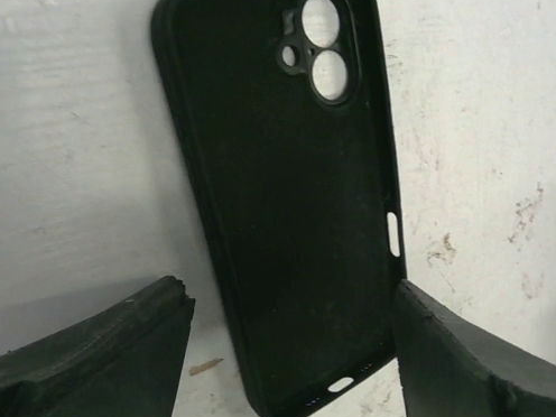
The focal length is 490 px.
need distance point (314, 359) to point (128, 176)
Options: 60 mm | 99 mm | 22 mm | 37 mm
99 mm
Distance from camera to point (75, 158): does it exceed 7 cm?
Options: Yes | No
Yes
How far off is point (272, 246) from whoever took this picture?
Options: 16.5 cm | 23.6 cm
16.5 cm
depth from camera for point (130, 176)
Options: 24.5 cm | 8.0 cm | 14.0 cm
14.0 cm
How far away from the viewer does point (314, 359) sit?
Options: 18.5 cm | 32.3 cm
18.5 cm
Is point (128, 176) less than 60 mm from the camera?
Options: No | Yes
No
